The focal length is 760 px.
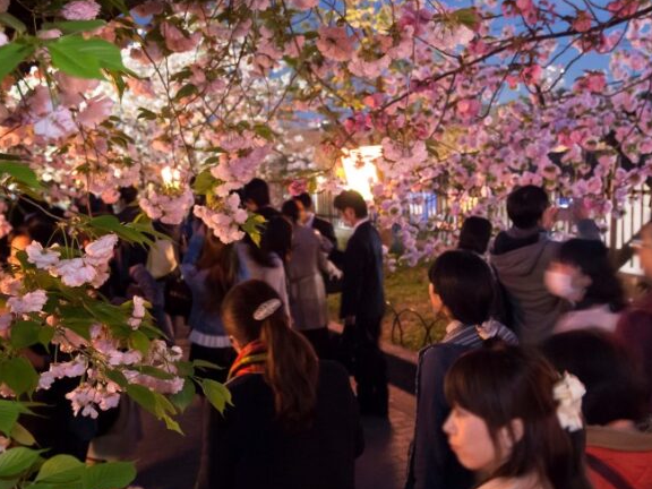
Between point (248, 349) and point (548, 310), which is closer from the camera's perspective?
point (248, 349)

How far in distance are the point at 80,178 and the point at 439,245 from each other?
10688 mm

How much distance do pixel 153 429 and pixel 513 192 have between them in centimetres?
433

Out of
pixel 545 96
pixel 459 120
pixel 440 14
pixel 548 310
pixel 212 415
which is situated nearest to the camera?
pixel 212 415

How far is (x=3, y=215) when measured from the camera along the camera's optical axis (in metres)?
8.42

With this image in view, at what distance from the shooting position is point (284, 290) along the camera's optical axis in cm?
635

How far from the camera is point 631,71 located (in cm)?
1048

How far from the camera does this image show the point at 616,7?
5.70 meters

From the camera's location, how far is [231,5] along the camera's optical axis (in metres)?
3.47

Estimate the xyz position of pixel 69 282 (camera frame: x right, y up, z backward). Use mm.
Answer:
(-736, -109, -2169)

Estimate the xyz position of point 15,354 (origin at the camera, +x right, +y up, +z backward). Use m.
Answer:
(-0.86, -0.31, -2.09)

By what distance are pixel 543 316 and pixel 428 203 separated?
9.67 metres

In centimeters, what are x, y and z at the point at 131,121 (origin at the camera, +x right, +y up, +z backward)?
(-730, 461, -2852)

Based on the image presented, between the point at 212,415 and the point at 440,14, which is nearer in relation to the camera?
the point at 212,415

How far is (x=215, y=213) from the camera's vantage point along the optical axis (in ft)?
11.1

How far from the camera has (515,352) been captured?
7.17 feet

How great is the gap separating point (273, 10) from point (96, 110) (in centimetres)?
183

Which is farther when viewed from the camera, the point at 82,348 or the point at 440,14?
the point at 440,14

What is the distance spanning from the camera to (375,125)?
17.4ft

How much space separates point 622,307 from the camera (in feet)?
14.5

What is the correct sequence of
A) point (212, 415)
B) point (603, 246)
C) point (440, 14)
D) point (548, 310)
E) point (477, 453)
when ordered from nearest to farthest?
point (477, 453) < point (212, 415) < point (440, 14) < point (603, 246) < point (548, 310)

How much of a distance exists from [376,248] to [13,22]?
18.9ft

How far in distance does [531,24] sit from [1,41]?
4.98 meters
